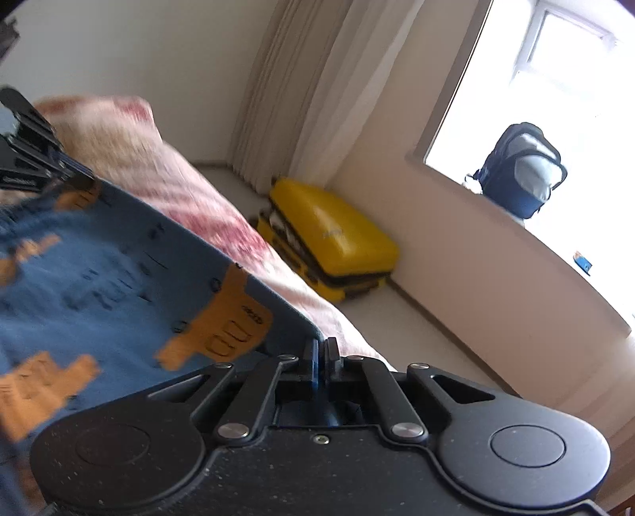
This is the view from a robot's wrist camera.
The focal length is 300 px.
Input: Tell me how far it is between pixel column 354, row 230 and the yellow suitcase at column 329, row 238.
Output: approx. 0.6 ft
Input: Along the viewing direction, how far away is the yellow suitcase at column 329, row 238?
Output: approx. 3.9 ft
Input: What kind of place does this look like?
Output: It looks like a bedroom with pale walls, a curtain and a bright window.
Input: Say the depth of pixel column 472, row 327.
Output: approx. 4.1 ft
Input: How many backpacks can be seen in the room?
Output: One backpack
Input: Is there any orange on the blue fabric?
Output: Yes, orange patches
